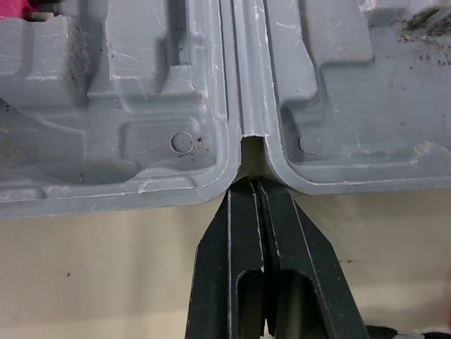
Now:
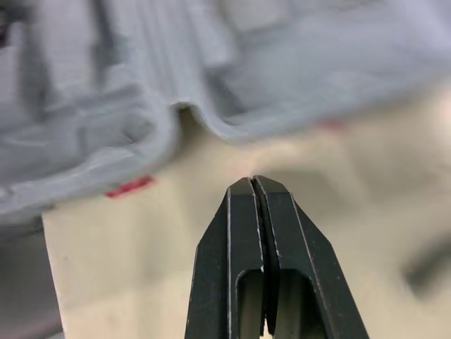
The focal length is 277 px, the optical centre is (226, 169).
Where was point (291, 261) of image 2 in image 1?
on the gripper
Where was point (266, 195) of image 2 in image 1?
on the gripper
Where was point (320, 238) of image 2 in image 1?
on the gripper
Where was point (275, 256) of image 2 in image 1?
on the gripper
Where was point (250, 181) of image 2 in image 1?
on the gripper
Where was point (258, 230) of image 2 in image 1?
on the gripper
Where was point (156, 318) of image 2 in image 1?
out of view
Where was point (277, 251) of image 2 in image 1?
on the gripper
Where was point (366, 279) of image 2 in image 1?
out of view
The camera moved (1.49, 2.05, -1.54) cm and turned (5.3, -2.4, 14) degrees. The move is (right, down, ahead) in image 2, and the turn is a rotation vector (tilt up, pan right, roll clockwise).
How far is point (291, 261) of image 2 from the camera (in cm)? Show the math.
Same point in image 1: it moves with the camera, so can't triangulate
Depth by eye: about 5.9 cm
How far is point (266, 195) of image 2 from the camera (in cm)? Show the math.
Same point in image 1: it moves with the camera, so can't triangulate
Depth by eye: about 8.1 cm
